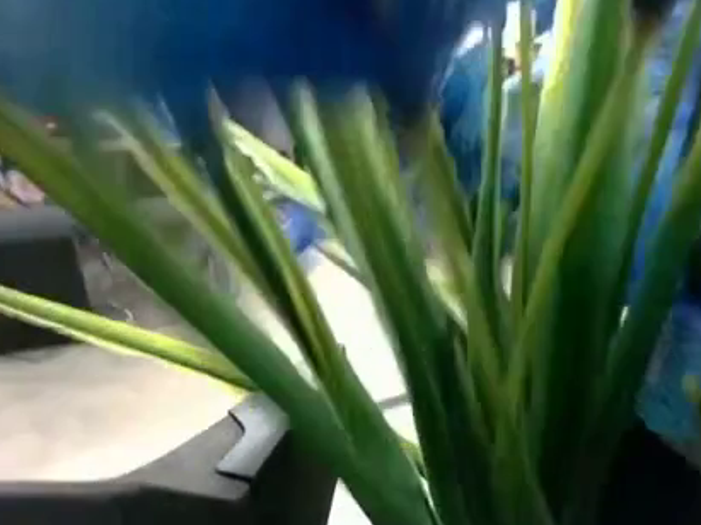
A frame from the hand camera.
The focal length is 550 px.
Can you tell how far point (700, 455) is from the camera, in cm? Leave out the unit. 5.9
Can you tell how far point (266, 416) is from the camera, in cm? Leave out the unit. 7.5
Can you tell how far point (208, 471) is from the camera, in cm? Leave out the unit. 6.2
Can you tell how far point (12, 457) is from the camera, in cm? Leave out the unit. 176.5
